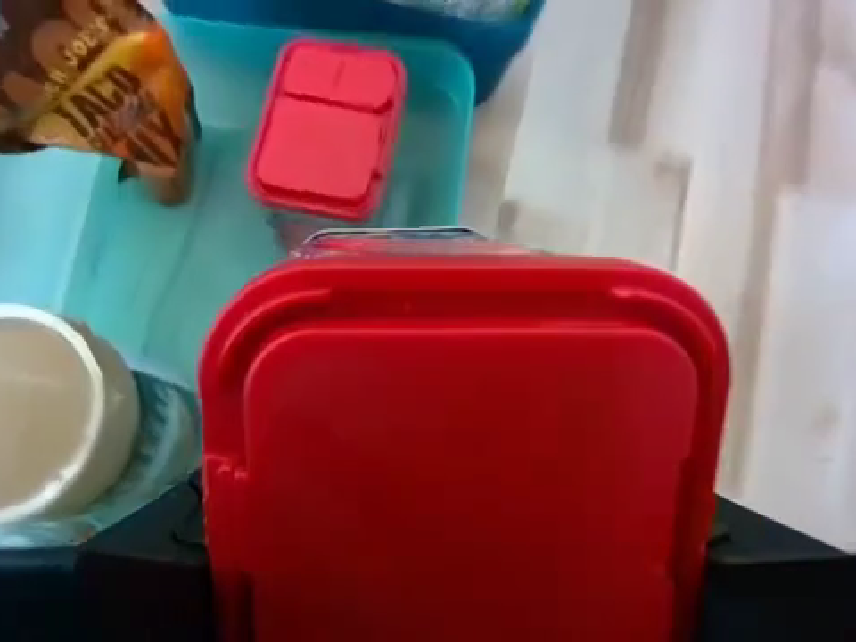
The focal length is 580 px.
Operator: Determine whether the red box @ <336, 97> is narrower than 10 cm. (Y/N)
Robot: Y
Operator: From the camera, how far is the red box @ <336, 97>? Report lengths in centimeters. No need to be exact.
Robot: 21 cm
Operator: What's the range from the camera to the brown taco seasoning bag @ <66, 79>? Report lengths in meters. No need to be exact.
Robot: 0.22 m
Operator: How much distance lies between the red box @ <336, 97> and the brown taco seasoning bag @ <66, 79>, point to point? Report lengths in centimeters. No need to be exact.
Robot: 11 cm
